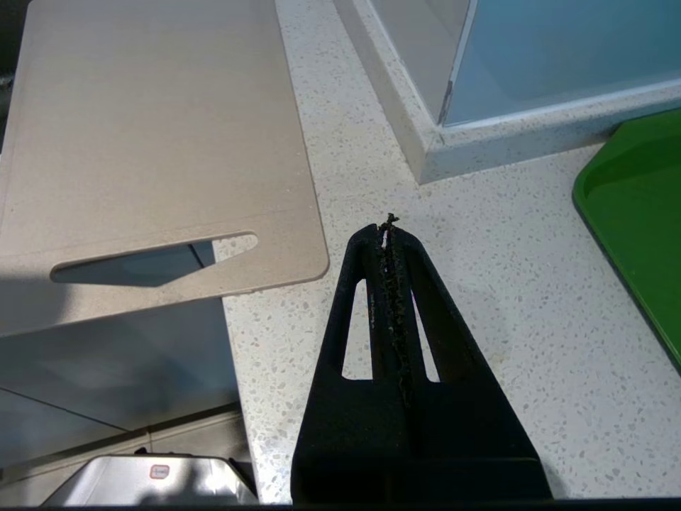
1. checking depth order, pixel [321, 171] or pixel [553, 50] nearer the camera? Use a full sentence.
Checking pixel [321, 171] against pixel [553, 50], the one with less depth is pixel [553, 50].
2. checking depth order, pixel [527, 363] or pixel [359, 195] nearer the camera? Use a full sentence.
Checking pixel [527, 363] against pixel [359, 195], the one with less depth is pixel [527, 363].
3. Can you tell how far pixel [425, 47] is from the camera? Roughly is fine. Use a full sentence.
The camera is separated from pixel [425, 47] by 32 cm.
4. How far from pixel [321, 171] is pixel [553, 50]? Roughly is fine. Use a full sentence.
The Euclidean distance from pixel [553, 50] to pixel [321, 171] measures 18 cm.
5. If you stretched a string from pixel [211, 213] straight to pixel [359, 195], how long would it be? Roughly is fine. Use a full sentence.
Taking depth into account, pixel [211, 213] and pixel [359, 195] are 11 cm apart.
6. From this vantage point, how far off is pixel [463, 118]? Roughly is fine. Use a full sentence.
The distance from the camera to pixel [463, 118] is 34 cm.
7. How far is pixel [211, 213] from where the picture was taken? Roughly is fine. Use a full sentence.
Measured from the camera, pixel [211, 213] is 35 cm away.
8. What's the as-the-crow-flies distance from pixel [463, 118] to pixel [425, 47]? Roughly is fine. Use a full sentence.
The Euclidean distance from pixel [463, 118] to pixel [425, 47] measures 6 cm.
